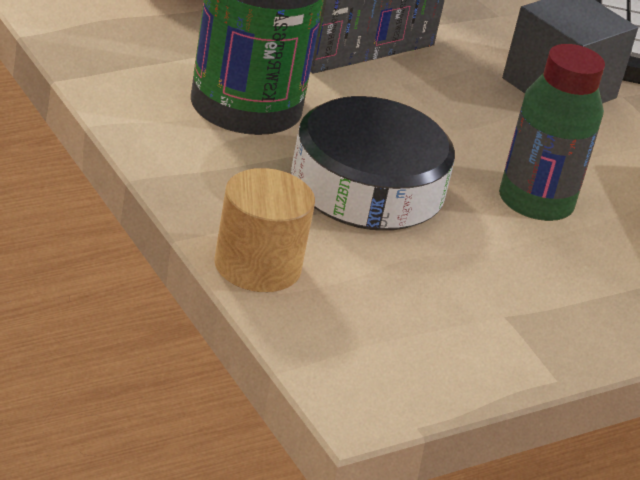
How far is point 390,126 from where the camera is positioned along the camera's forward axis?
953 millimetres

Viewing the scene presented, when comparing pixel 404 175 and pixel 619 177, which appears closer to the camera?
pixel 404 175

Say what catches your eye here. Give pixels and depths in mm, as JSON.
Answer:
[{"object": "can", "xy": [373, 162], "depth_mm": 922}, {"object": "cube", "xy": [569, 28], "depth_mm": 1043}]

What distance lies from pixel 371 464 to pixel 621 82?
382mm

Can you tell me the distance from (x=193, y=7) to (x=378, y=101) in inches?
7.01

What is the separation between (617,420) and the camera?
882 millimetres

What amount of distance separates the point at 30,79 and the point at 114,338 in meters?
0.87

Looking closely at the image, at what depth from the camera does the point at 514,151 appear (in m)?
0.96

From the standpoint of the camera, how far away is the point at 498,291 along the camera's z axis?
90.9cm

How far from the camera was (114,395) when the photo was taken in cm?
180.1

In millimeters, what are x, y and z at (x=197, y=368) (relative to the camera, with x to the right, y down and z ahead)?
(-128, 135, 1856)

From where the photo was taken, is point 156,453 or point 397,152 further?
point 156,453

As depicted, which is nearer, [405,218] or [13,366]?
[405,218]

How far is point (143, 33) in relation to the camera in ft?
3.48

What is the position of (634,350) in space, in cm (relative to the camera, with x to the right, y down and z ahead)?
(15.8, 5.5, 88.7)

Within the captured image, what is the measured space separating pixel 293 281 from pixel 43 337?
3.331 ft

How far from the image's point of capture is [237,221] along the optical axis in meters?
0.86

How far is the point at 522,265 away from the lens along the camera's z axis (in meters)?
0.93
